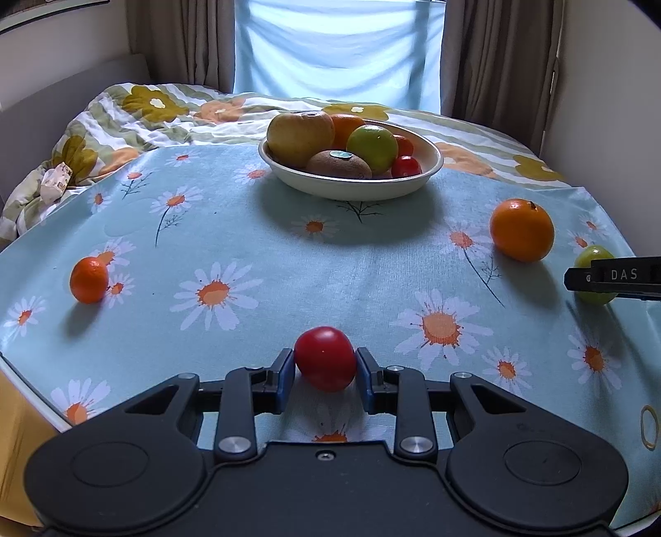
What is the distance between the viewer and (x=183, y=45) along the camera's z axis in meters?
1.123

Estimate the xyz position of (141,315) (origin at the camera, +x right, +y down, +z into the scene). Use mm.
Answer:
(-131, 20, 190)

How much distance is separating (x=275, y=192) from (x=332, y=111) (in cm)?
94.4

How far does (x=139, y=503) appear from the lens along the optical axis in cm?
3.8

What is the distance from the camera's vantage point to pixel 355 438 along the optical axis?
140mm

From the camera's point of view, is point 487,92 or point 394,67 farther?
point 394,67

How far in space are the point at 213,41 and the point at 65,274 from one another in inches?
63.99

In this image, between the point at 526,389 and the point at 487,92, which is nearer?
the point at 526,389

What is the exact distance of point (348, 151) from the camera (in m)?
0.296

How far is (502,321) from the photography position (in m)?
0.190

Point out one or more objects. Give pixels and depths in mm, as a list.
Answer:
- daisy tablecloth (289, 268): 223 mm
- fruit bowl (351, 184): 245 mm
- red tomato (326, 359): 138 mm
- small mandarin (89, 279): 182 mm

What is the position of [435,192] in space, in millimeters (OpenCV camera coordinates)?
(120, -103, 310)

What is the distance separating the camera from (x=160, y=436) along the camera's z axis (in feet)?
0.193

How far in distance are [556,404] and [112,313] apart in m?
0.314

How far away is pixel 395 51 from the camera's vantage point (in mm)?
1195

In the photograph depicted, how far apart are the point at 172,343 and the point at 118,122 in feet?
4.038

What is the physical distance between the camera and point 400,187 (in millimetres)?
260

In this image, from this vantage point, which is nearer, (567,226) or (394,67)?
(567,226)
